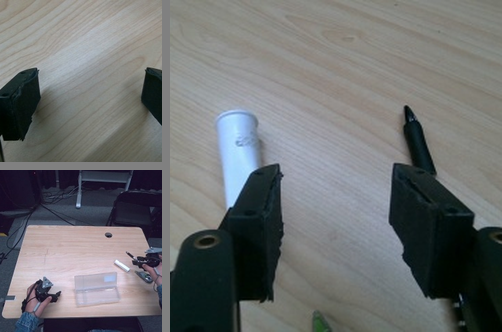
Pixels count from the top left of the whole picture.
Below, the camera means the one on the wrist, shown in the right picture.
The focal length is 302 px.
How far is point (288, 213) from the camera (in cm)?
17.3
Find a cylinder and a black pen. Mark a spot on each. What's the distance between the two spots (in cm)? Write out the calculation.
Cylinder: at (241, 155), depth ≈ 16.5 cm
Black pen: at (418, 143), depth ≈ 18.4 cm
Difference in the image plane ≈ 10.4 cm
Depth difference = 18.4 - 16.5 = 1.9 cm
Distance = √(difference in the image plane² + depth difference²) = √(10.4² + 1.9²) = 10.6 cm
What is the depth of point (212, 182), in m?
0.18
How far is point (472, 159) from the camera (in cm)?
18.9
